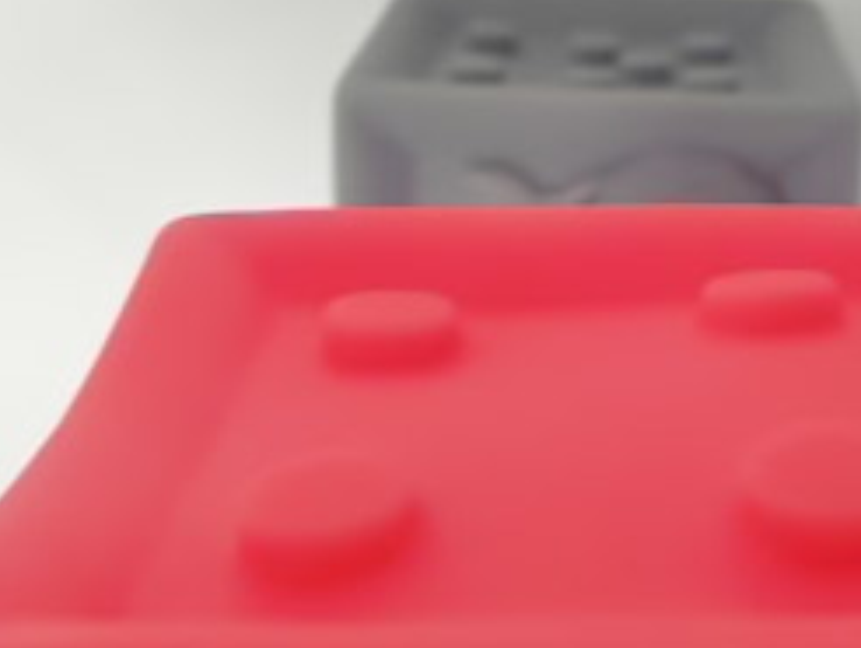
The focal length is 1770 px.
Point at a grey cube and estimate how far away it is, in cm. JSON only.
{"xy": [488, 92], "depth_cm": 17.8}
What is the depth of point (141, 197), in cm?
23.5
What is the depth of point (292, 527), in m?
0.071
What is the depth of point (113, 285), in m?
0.239
